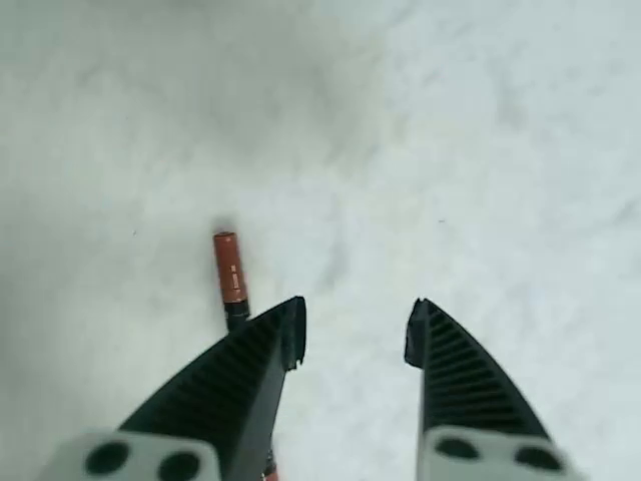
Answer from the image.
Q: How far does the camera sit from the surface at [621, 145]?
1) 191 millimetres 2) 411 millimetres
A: 1)
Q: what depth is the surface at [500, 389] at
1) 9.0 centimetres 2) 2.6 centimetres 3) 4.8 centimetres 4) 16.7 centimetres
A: 1)
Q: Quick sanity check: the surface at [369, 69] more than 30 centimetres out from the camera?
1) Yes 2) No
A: 2)
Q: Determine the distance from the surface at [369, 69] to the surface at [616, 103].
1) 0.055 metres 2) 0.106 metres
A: 2)
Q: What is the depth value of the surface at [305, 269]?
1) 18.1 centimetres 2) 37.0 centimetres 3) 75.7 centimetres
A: 1)
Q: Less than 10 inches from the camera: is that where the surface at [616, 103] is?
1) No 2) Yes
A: 2)
